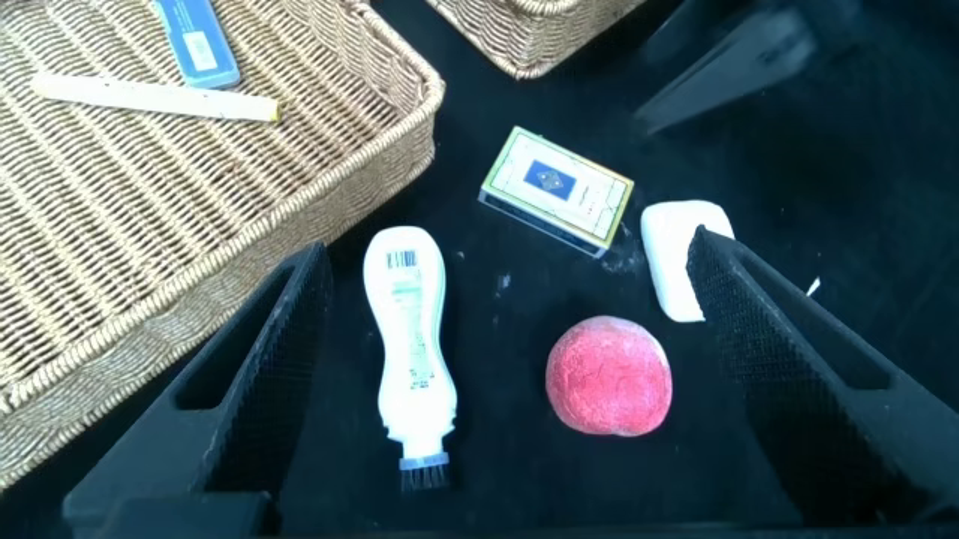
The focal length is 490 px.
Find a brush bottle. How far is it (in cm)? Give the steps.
Position in the image: (408, 352)
Edge pixels: (399, 226), (426, 467)
Size in pixels = √((426 − 399)² + (467 − 226)²) = 243 px
Physical size ≈ 13.7 cm
Depth = focal length × physical size ÷ size in pixels = 490 × 13.7 ÷ 243 = 27.6 cm
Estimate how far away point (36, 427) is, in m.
0.233
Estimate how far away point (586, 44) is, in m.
0.423
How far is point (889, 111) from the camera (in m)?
0.440
